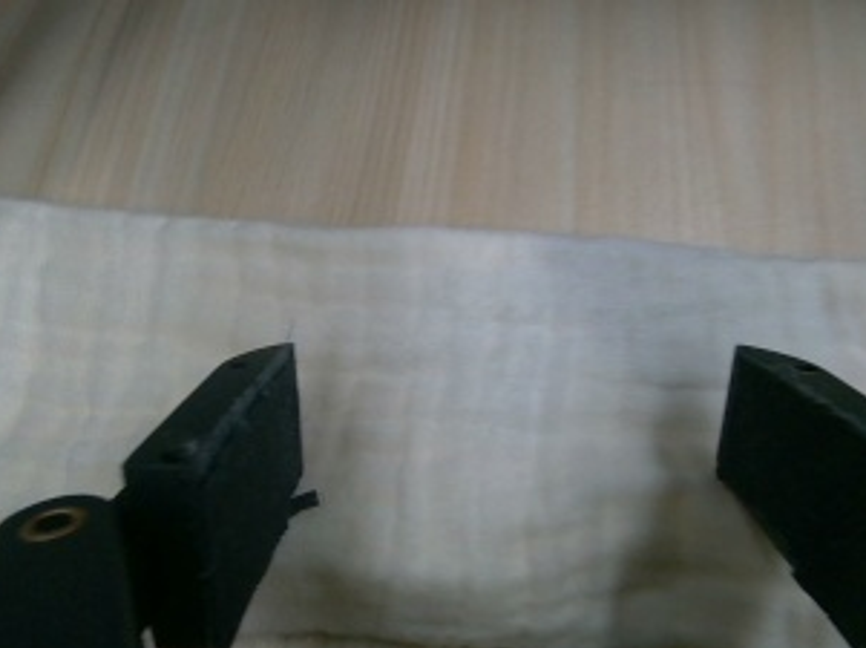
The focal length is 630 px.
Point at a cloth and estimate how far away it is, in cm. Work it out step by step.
Position in the image: (527, 525)
Edge pixels: (411, 639), (442, 231)
Size in pixels = √((442 - 411)² + (639 - 231)²) = 409 px
Actual size ≈ 8.0 cm
Depth = focal length · actual size / size in pixels = 630 · 8.0 / 409 = 12.3 cm
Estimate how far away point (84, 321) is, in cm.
12.6
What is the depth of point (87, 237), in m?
0.134
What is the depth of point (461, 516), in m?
0.113
